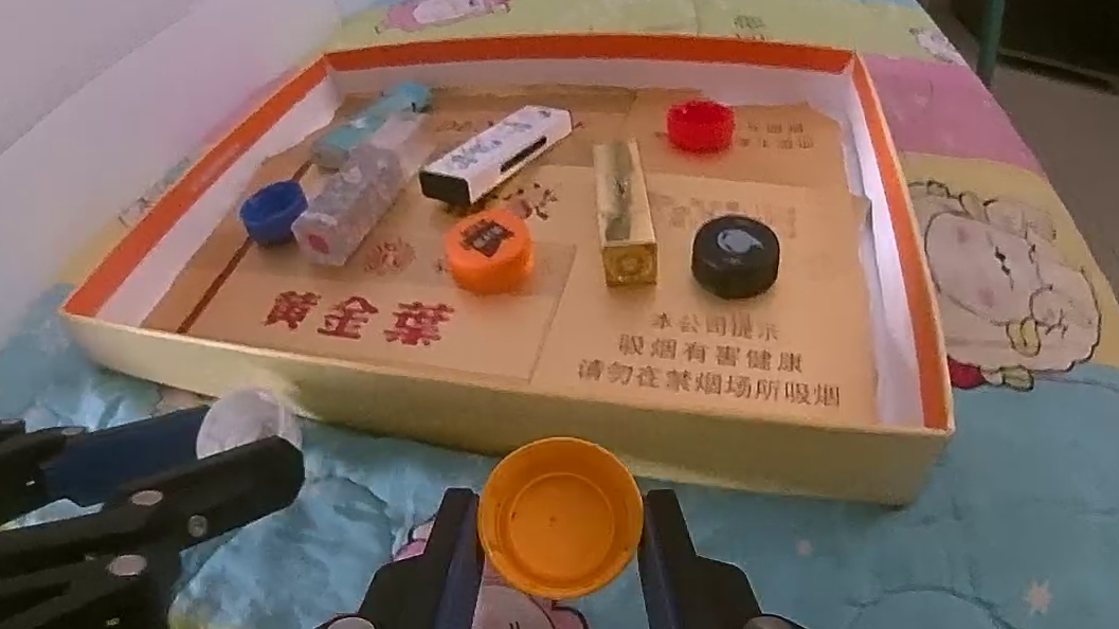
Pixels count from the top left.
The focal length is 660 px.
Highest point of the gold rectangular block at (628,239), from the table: 2.4 cm
